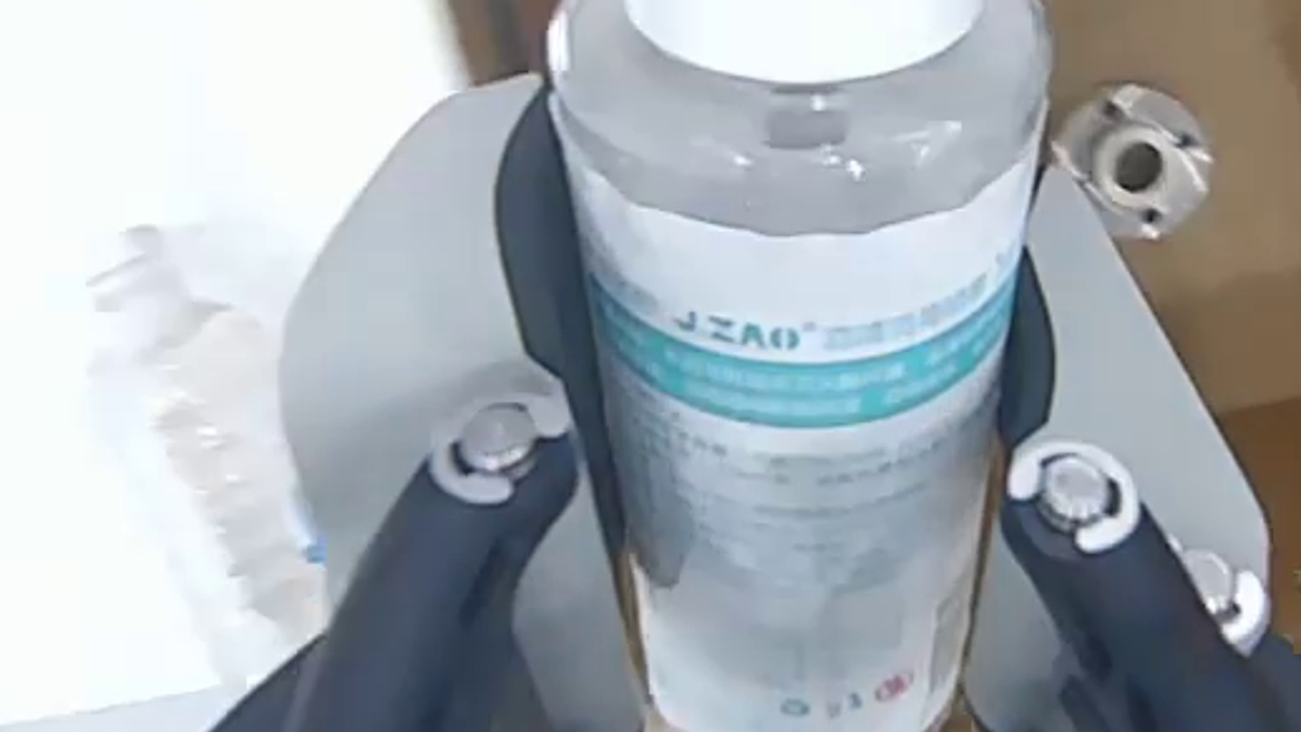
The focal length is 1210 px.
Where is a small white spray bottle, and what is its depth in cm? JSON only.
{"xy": [801, 84], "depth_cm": 9.4}
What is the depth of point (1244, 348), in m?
0.452
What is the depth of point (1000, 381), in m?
0.117
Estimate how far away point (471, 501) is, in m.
0.090
